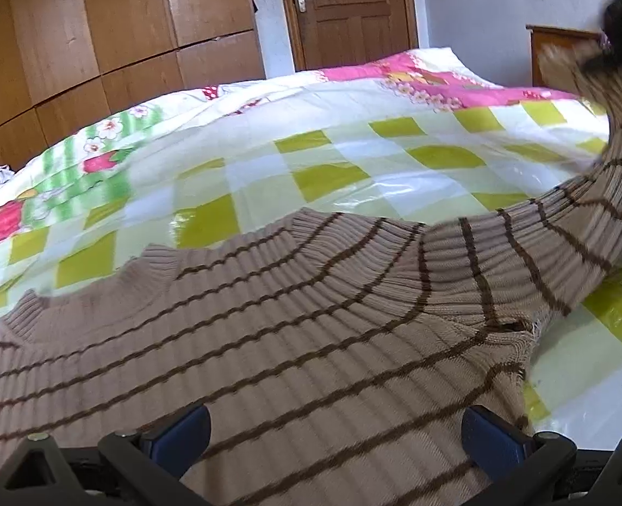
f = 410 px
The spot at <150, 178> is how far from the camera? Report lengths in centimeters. 43.2 cm
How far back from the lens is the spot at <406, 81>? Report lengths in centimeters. 53.8 cm
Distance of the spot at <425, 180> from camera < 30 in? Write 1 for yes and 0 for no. 1
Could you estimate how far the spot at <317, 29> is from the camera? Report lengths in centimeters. 245.6 cm
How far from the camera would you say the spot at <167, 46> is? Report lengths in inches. 71.4 in
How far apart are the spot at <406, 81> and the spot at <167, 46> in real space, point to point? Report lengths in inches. 69.2 in
